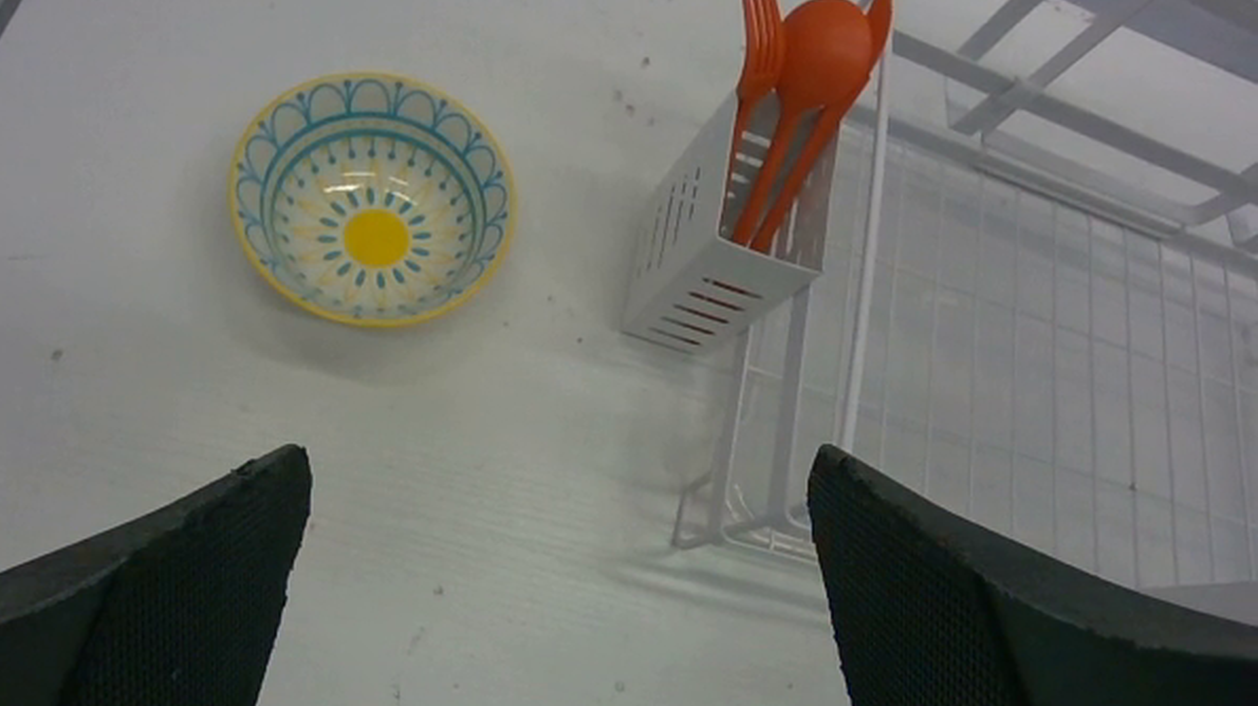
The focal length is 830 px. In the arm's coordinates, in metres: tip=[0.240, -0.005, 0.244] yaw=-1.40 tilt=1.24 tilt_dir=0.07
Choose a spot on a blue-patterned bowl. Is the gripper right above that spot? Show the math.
Blue-patterned bowl: pixel (373, 191)
Where the gripper would land: (422, 617)
Offset right in the image: about -0.040 m
Offset up in the image: about 0.196 m
Image right, in the arm's axes = (cos(yaw), sin(yaw)) = (cos(-1.40), sin(-1.40)) = (0.170, -0.985)
Image up, in the arm's axes = (-sin(yaw), cos(yaw)) = (0.985, 0.170)
Move = offset right * image right + offset up * image up = -0.040 * (0.170, -0.985) + 0.196 * (0.985, 0.170) = (0.186, 0.073) m
New position = tip + move = (0.240, -0.005) + (0.186, 0.073) = (0.426, 0.068) m
Length of the move = sqrt(0.186^2 + 0.073^2) = 0.200 m
Lined up (within 0.02 m)? 0.200 >= 0.02, so no
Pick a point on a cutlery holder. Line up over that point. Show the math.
Cutlery holder: pixel (700, 286)
Where the gripper would land: (422, 617)
Offset right in the image: about 0.101 m
Offset up in the image: about 0.134 m
Image right, in the arm's axes = (cos(yaw), sin(yaw)) = (cos(-1.40), sin(-1.40)) = (0.170, -0.985)
Image up, in the arm's axes = (-sin(yaw), cos(yaw)) = (0.985, 0.170)
Move = offset right * image right + offset up * image up = 0.101 * (0.170, -0.985) + 0.134 * (0.985, 0.170) = (0.149, -0.077) m
New position = tip + move = (0.240, -0.005) + (0.149, -0.077) = (0.389, -0.082) m
Length of the move = sqrt(0.149^2 + (-0.077)^2) = 0.168 m
Lined up before the move (within 0.02 m)? 0.168 >= 0.02, so no
